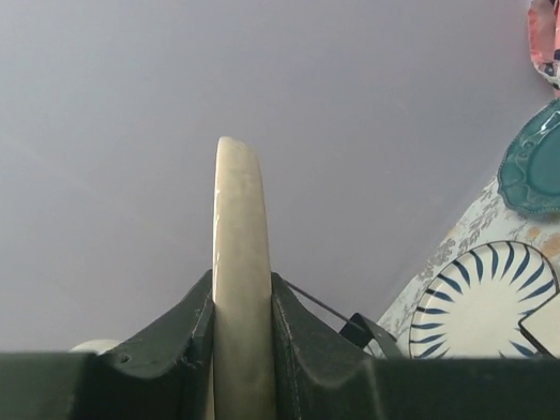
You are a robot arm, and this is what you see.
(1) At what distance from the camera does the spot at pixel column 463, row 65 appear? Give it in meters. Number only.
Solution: 0.645
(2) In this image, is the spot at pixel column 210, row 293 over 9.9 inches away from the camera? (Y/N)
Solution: N
